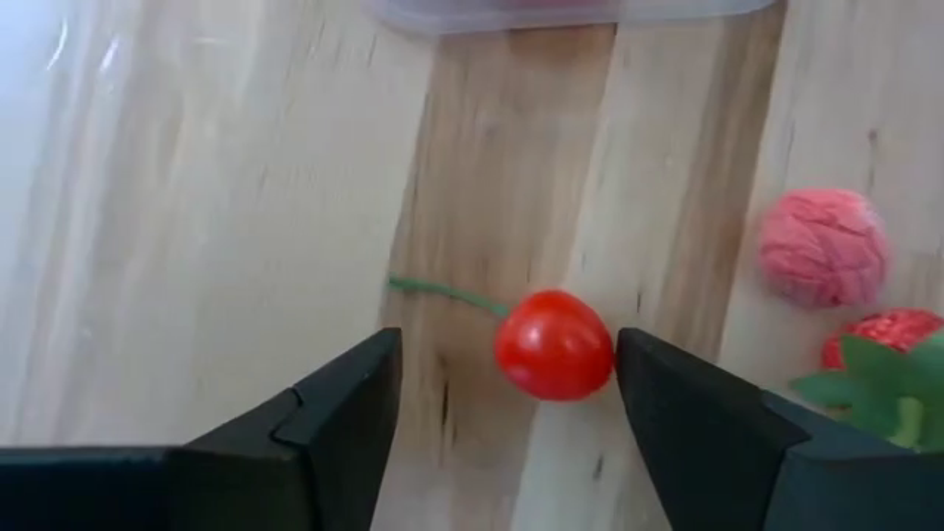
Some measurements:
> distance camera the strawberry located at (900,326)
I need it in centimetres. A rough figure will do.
10 cm
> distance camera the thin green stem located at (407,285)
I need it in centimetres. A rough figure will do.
12 cm
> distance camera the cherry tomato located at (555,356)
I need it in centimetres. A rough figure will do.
10 cm
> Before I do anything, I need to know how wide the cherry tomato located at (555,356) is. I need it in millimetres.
26 mm
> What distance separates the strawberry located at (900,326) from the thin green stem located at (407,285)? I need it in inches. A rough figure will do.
4 in
